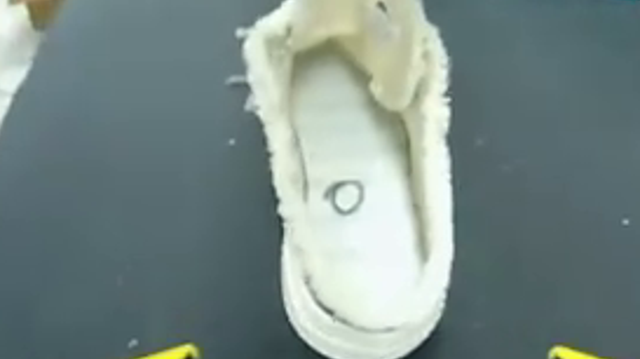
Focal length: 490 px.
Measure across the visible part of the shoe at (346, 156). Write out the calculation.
Physical size: about 7.9 cm
Opposite edges: (270, 167), (446, 143)
Size in the image = sqrt((446 - 270)^2 + (167 - 143)^2) = 178 px
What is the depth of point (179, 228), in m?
0.261
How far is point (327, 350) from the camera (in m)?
0.215
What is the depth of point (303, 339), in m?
0.226
